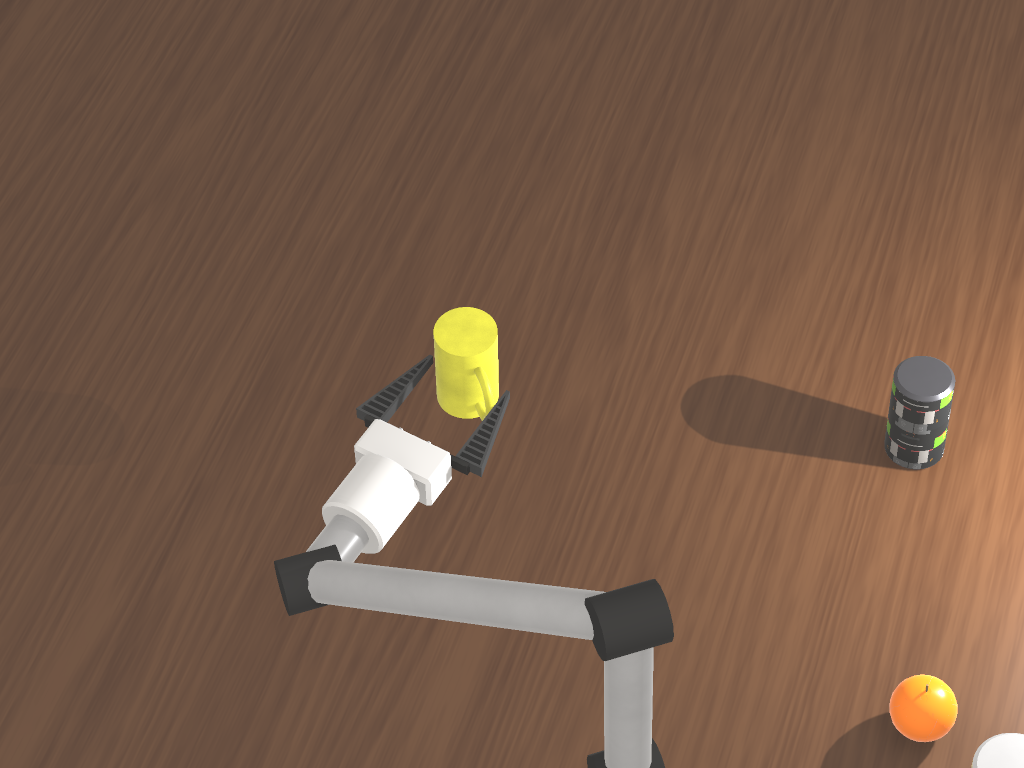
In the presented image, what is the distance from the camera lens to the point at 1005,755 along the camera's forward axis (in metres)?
2.38

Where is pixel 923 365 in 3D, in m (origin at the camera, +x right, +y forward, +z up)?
(0.444, 2.600, 0.020)

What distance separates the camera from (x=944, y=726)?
94.23 inches

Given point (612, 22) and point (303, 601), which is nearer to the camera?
point (303, 601)

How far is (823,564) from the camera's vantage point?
258.0 centimetres

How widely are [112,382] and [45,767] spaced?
0.52 meters

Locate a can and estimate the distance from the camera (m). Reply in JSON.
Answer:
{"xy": [919, 412], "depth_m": 2.585}

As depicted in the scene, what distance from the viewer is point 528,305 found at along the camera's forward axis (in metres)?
2.84

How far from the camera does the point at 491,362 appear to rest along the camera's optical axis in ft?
8.30

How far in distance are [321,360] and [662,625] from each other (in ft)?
2.74

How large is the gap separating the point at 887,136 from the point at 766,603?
0.74 metres

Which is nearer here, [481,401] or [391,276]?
[481,401]

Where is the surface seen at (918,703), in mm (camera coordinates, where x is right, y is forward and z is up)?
(403, 2389, -317)

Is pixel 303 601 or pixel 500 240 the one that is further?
pixel 500 240

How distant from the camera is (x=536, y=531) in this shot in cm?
262.1

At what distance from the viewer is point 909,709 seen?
2391 mm

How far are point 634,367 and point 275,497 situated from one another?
0.44 meters

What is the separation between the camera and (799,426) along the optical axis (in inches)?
106.61
